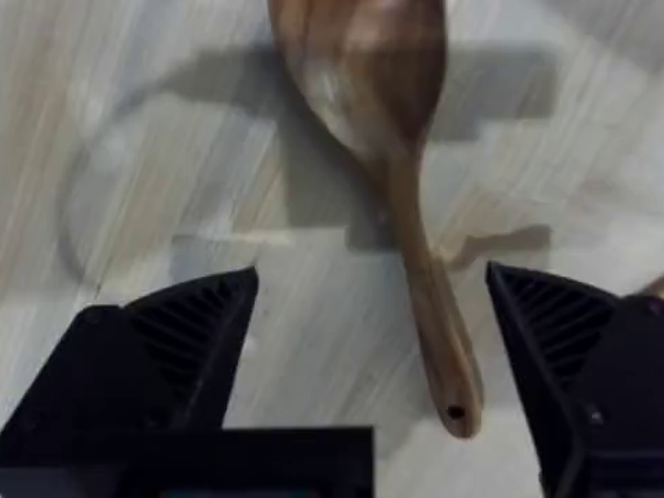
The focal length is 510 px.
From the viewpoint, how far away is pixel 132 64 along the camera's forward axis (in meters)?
0.221

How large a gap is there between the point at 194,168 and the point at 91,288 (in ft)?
0.273

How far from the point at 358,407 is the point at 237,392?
0.217ft

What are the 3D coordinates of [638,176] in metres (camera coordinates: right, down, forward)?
(0.142, -0.034, 0.226)

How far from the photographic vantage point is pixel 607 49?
20.8 centimetres

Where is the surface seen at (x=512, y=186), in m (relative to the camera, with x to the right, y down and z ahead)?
(0.084, -0.029, 0.230)

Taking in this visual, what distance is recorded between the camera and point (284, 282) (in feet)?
0.831

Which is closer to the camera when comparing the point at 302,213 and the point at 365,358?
the point at 302,213

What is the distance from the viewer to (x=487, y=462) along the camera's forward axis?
0.287m

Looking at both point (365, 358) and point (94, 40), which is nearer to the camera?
point (94, 40)

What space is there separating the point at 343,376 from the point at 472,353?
0.226 ft

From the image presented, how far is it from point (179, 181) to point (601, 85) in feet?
0.635

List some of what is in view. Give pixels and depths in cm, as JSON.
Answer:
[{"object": "wooden spoon", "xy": [381, 154], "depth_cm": 21.3}]

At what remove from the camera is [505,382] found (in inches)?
10.51

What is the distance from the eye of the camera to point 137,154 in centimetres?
23.4

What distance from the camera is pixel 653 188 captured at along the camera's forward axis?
227 mm

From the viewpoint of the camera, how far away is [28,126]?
0.232 metres
